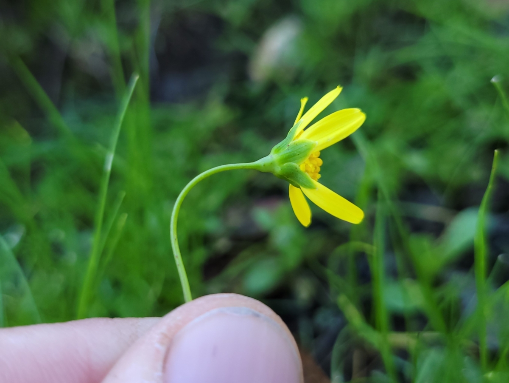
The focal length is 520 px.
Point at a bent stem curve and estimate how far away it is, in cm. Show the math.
Pixel: (175, 217)
Opposite edges: (183, 298), (216, 166)
Span in pixels = sqrt((216 - 183)^2 + (298 - 166)^2) = 136 px
Real span ≈ 1.4 cm
Depth = focal length * real span / span in pixels = 520 * 1.4 / 136 = 5.4 cm
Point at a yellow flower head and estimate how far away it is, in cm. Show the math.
Pixel: (308, 160)
Opposite edges: (307, 226), (321, 97)
Span in pixels = sqrt((321 - 307)^2 + (226 - 97)^2) = 130 px
Real span ≈ 1.4 cm
Depth = focal length * real span / span in pixels = 520 * 1.4 / 130 = 5.6 cm
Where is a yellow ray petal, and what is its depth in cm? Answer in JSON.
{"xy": [334, 127], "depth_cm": 5.7}
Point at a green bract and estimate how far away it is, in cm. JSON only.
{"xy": [289, 160], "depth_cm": 5.7}
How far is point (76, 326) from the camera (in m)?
0.064
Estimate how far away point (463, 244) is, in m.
0.078
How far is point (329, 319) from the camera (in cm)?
8.1
